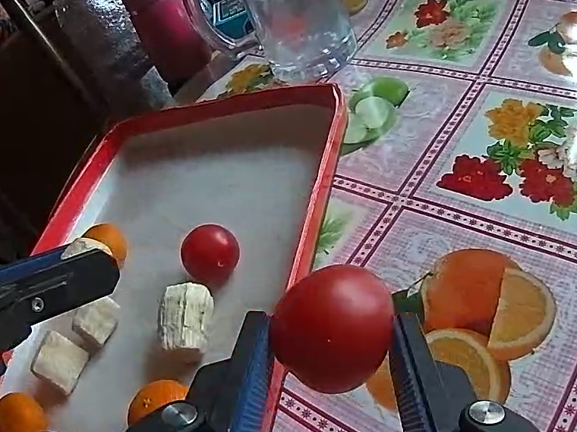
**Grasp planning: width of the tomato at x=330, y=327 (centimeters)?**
3.2

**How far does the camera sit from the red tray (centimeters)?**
34.2

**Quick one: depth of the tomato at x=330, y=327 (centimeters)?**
10.6

